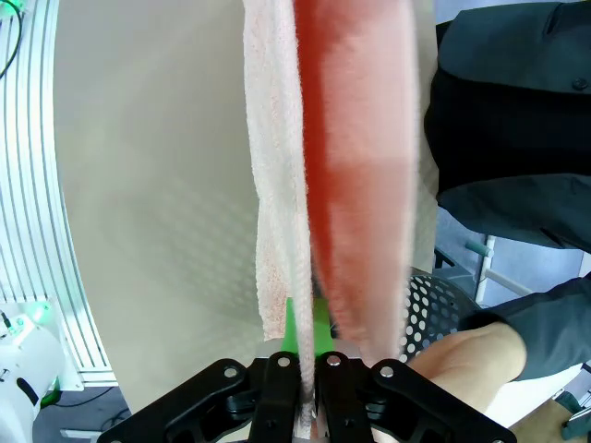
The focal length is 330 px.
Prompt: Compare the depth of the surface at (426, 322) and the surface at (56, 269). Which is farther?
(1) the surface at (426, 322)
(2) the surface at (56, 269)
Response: (2)

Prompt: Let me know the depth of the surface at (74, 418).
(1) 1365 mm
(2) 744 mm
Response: (1)

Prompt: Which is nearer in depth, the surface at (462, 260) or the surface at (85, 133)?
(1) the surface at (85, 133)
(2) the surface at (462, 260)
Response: (1)

